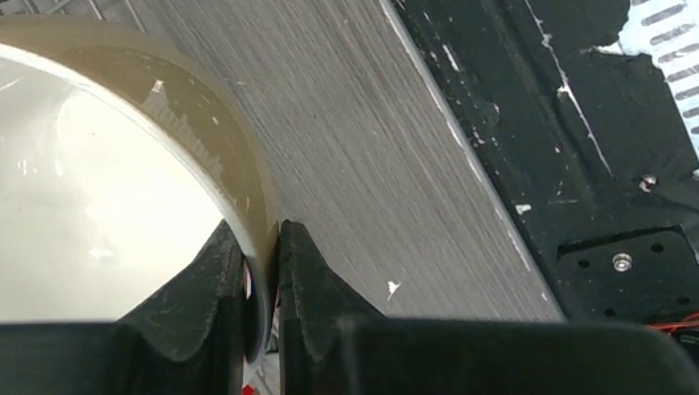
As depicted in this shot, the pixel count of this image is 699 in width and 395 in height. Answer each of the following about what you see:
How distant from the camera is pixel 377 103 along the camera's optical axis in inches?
14.59

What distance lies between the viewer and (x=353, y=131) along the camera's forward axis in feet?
1.27

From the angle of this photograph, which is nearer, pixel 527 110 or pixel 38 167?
pixel 38 167

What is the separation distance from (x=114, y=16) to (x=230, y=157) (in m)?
0.34

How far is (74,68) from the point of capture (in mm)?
96

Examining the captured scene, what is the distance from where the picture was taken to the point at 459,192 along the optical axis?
0.39 meters

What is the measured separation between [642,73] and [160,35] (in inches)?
11.81

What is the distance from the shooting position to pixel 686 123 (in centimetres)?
32.4

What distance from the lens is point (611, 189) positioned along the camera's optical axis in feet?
1.17

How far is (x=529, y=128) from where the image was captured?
0.35m

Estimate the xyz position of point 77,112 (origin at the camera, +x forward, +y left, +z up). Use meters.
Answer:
(0.159, 0.081, 0.025)

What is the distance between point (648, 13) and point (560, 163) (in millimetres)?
94

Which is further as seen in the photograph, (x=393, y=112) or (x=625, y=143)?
(x=393, y=112)

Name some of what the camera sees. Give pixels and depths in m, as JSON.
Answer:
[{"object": "cream bowl", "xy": [38, 180], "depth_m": 0.165}]

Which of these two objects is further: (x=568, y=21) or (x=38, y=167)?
(x=568, y=21)

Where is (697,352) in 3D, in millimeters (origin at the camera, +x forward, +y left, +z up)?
(371, -201, -89)

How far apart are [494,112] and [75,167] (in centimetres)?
25.4

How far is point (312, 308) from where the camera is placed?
84 millimetres
